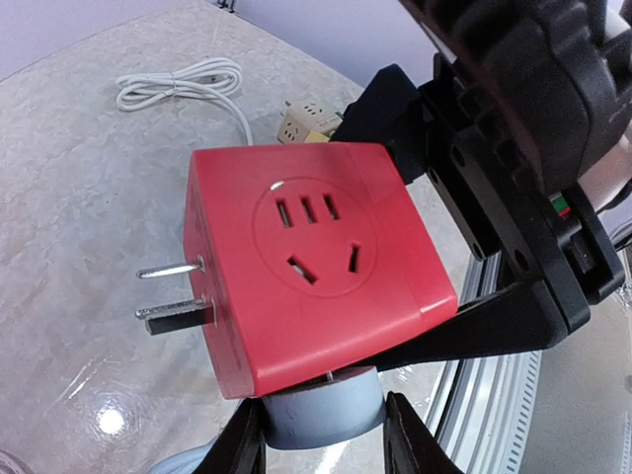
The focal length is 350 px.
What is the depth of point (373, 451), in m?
0.28
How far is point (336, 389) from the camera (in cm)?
7.4
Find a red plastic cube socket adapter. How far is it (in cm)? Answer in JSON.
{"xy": [323, 276], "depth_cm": 7.5}
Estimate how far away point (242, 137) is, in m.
0.43
